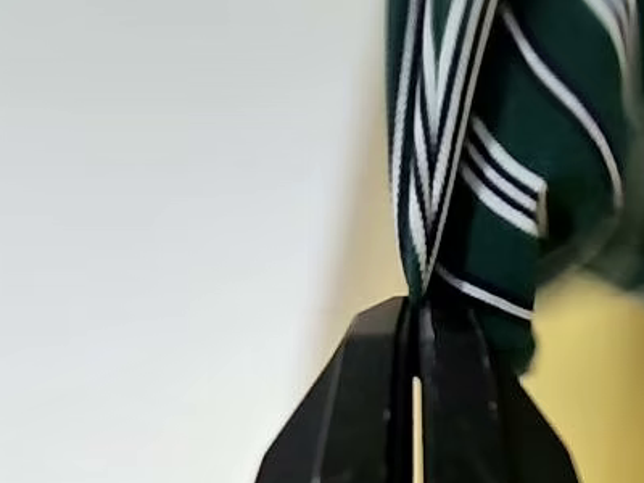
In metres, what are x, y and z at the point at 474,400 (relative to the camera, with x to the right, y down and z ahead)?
(0.020, 0.021, 0.062)

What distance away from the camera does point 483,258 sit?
0.08 m

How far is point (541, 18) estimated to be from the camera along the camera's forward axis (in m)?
0.08

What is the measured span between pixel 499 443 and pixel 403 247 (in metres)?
0.04

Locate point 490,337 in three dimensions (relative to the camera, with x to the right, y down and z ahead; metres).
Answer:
(0.029, 0.017, 0.082)

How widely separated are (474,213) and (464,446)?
0.04 metres

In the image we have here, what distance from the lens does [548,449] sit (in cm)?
5.6

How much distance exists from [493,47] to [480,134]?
1.5 centimetres

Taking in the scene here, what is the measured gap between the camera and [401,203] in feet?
0.28

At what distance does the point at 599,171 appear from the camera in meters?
0.08

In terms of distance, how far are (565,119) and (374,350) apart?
0.169 ft

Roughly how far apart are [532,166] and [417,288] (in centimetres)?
2.9

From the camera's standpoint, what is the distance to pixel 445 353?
7.1 centimetres

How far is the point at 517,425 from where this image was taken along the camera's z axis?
59 mm

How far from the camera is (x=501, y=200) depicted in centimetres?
8.2

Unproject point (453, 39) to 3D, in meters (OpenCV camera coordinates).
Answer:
(0.021, -0.032, 0.076)

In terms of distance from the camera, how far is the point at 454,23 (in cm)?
7.5
